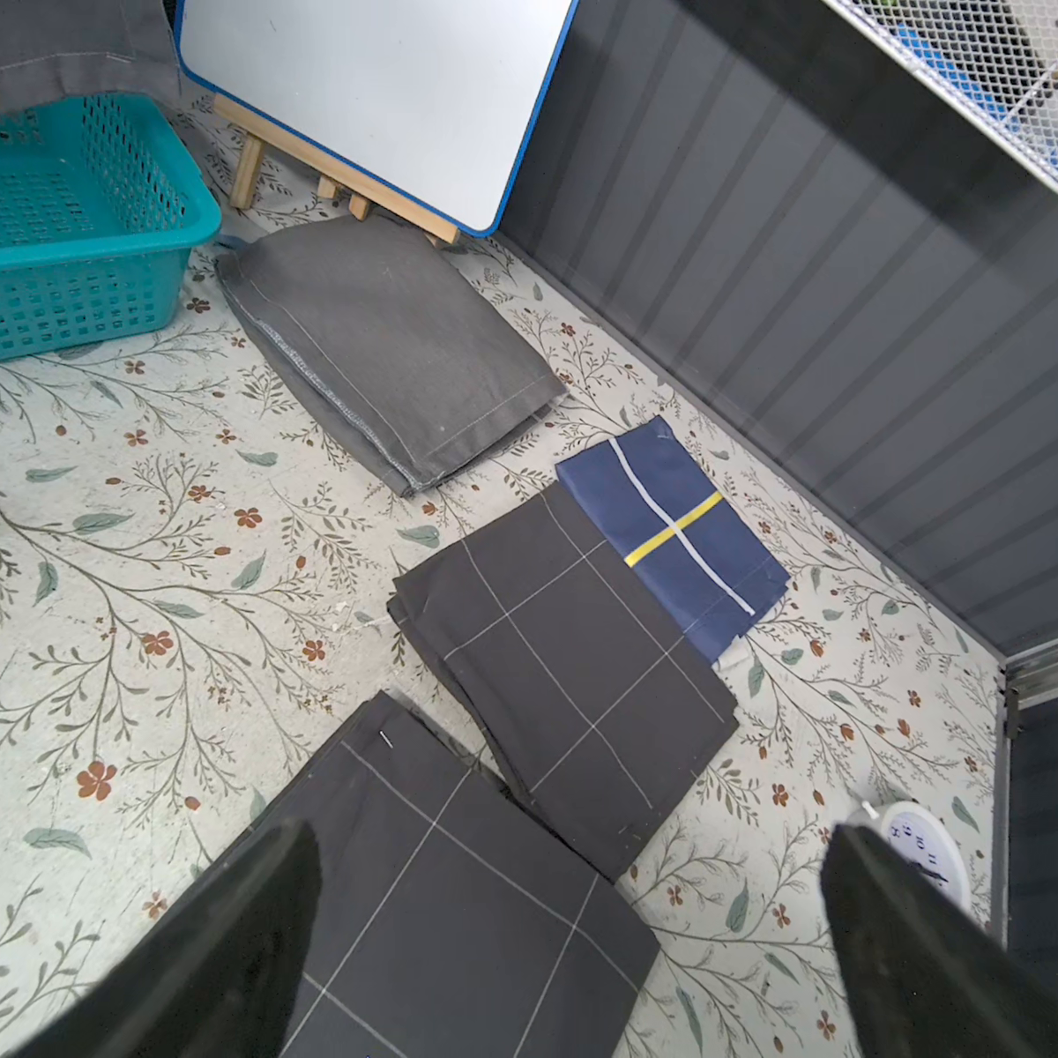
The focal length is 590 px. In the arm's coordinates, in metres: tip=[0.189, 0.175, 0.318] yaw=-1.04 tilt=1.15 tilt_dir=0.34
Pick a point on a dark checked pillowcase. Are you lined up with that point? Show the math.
Dark checked pillowcase: pixel (453, 915)
Going straight down, the gripper lands at: (372, 955)
Offset right in the picture ≈ 0.041 m
Offset up in the picture ≈ 0.018 m
Picture right, in the arm's axes = (cos(yaw), sin(yaw)) = (cos(-1.04), sin(-1.04)) = (0.506, -0.862)
Picture up, in the arm's axes = (-sin(yaw), cos(yaw)) = (0.862, 0.506)
Move = offset right × picture right + offset up × picture up = 0.041 × (0.506, -0.862) + 0.018 × (0.862, 0.506) = (0.036, -0.026) m
Target = tip + move = (0.189, 0.175) + (0.036, -0.026) = (0.225, 0.149) m
Distance to move = √(0.036² + (-0.026)²) = 0.044 m
Lined up (within 0.02 m)? 0.044 ≥ 0.02, so no
